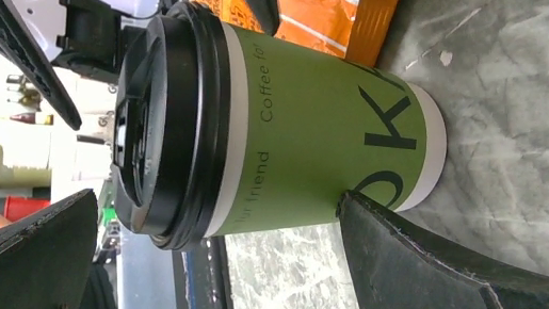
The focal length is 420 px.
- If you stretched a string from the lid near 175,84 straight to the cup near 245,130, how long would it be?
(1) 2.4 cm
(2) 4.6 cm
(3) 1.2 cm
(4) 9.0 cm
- 1
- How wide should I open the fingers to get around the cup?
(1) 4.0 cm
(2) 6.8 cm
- 2
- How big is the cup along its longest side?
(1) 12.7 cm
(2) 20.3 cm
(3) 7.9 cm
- 1
